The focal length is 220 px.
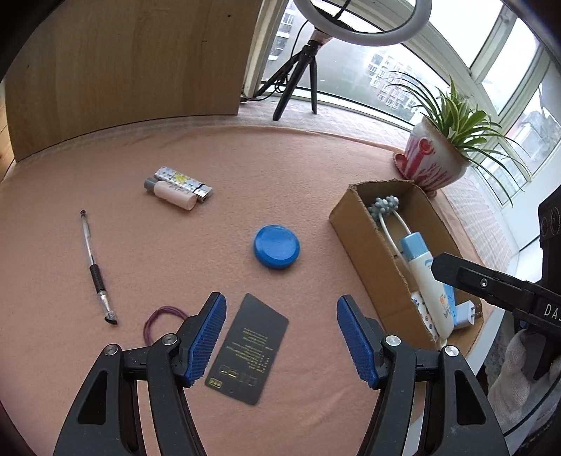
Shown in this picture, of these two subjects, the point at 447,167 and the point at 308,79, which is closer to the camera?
the point at 447,167

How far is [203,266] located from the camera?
0.671ft

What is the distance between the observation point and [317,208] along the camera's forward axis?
11.40 inches

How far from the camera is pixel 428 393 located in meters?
0.054

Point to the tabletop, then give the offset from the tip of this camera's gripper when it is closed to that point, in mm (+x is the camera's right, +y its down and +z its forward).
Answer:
(316,158), offset (61, -172, 223)

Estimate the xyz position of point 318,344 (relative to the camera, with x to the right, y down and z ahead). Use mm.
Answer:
(37, 105, 195)

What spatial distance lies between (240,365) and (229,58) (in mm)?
441

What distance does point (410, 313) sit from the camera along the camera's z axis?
0.179 meters

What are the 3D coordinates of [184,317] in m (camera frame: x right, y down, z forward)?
(-0.087, 0.071, 0.172)

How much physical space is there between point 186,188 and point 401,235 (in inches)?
12.34

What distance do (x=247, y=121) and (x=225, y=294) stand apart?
12.76 inches

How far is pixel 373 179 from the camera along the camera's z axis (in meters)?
0.379

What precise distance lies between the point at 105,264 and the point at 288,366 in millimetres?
210

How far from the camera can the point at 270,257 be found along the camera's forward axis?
21.6cm

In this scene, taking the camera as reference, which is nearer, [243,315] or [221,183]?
[243,315]

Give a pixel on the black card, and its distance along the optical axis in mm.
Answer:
[249,347], 176 mm

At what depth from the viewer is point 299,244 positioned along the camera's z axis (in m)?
0.235

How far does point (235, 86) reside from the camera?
321 millimetres

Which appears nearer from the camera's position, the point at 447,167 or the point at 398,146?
the point at 447,167
